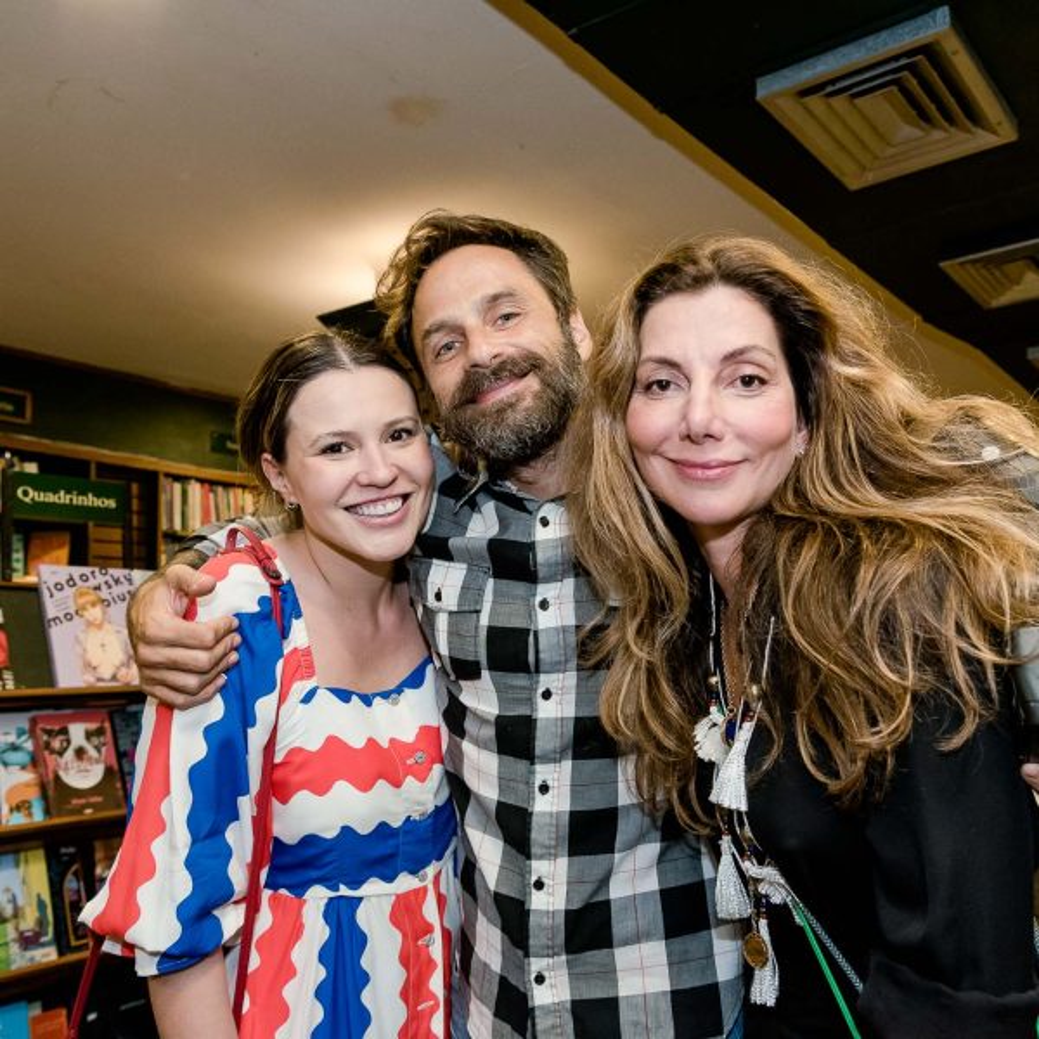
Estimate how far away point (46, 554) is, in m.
4.617
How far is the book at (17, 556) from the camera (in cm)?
457.0
